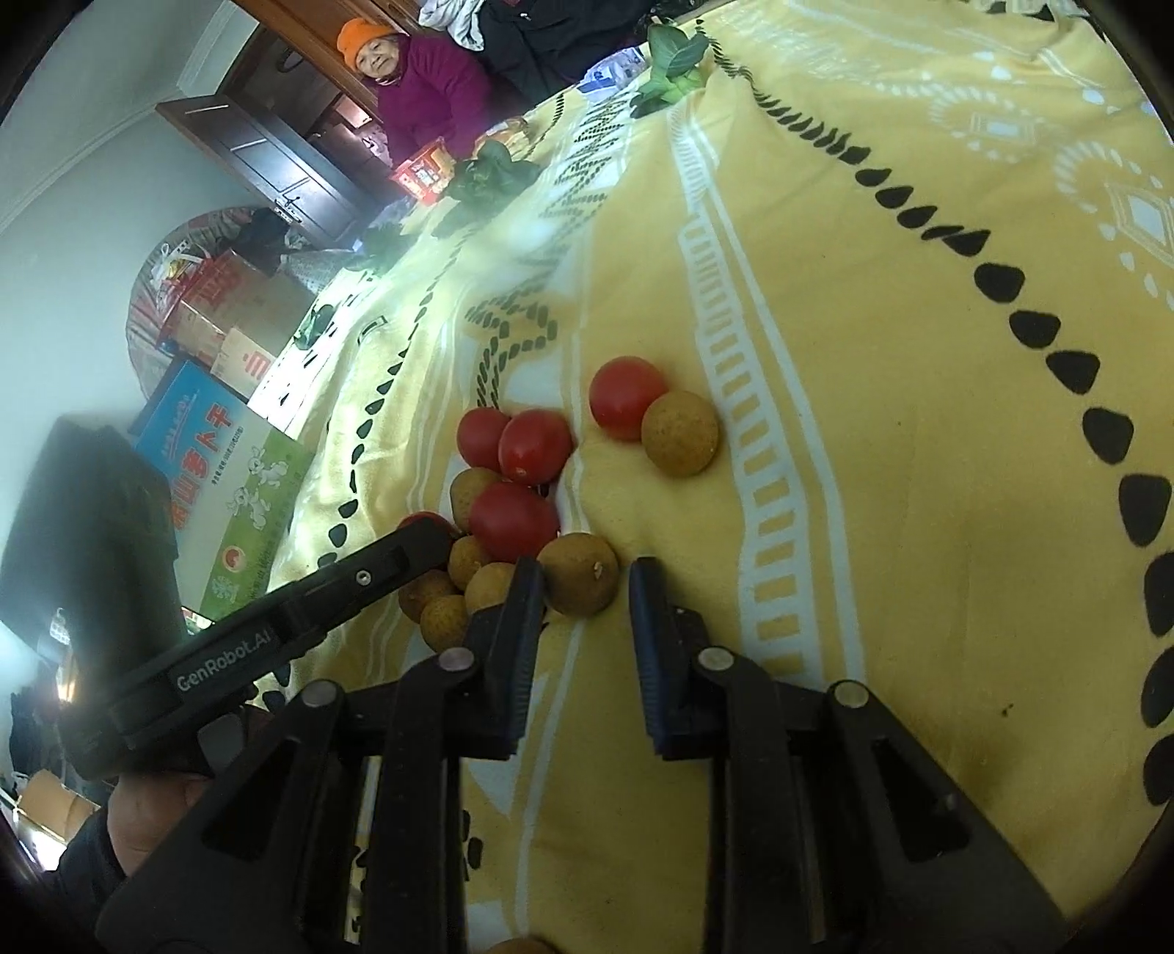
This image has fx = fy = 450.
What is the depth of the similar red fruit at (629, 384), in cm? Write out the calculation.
Physical span ≈ 2.6 cm
Endpoints: (604, 430), (644, 359)
Span in pixels = √((644 − 604)² + (430 − 359)²) = 81 px
Depth = focal length × physical span / span in pixels = 450 × 2.6 / 81 = 14.4 cm
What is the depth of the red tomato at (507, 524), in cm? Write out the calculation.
Physical span ≈ 2.5 cm
Endpoints: (486, 547), (538, 494)
Span in pixels = √((538 − 486)² + (547 − 494)²) = 74 px
Depth = focal length × physical span / span in pixels = 450 × 2.5 / 74 = 15.2 cm
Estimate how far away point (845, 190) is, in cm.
13.5
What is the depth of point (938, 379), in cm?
7.9
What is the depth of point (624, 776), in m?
0.09
